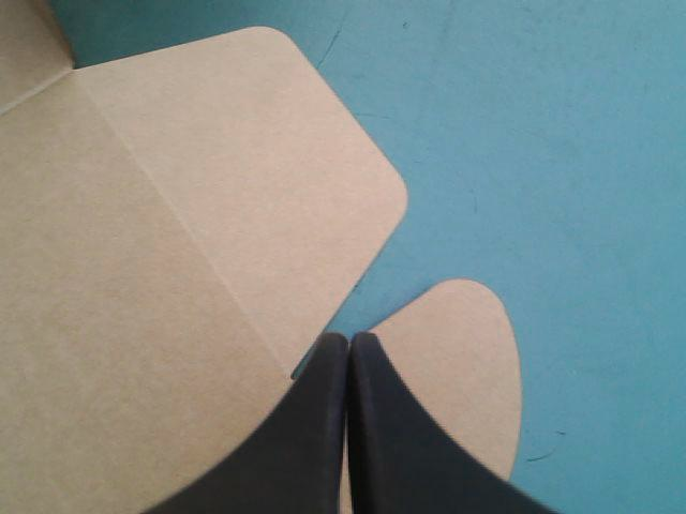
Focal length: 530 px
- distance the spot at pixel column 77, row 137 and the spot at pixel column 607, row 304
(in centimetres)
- 25 cm
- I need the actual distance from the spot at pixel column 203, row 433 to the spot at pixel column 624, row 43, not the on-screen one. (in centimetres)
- 28 cm
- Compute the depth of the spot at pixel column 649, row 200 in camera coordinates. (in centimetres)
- 26 cm
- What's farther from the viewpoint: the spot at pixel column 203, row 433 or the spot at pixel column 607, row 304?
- the spot at pixel column 607, row 304
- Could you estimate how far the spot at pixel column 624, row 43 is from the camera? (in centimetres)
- 28 cm
